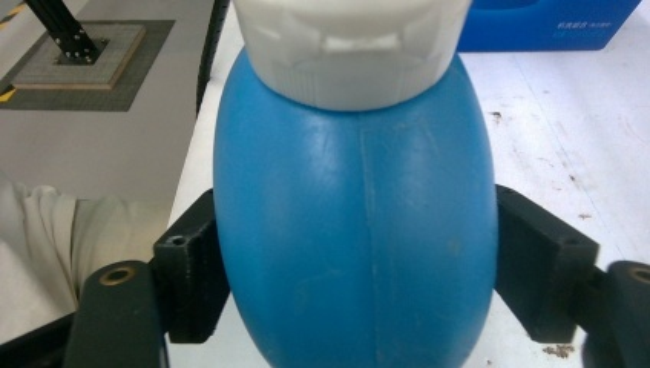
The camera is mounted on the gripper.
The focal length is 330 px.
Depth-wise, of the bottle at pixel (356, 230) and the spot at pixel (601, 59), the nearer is the bottle at pixel (356, 230).
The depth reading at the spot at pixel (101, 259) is 0.338 metres.
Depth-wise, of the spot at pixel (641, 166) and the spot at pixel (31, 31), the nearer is the spot at pixel (641, 166).
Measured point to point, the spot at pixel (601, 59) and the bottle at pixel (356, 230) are 0.388 metres apart.
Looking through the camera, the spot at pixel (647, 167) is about 0.244 metres away.
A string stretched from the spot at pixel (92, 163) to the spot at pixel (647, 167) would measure 1.349 metres.
